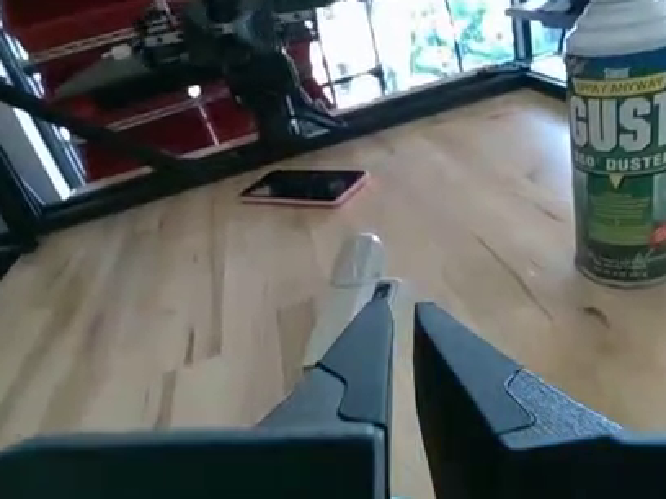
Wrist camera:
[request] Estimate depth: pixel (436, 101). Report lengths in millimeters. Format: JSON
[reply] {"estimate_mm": 774}
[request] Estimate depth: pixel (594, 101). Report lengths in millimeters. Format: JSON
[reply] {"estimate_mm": 293}
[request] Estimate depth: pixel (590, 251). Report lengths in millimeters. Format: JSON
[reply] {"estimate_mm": 351}
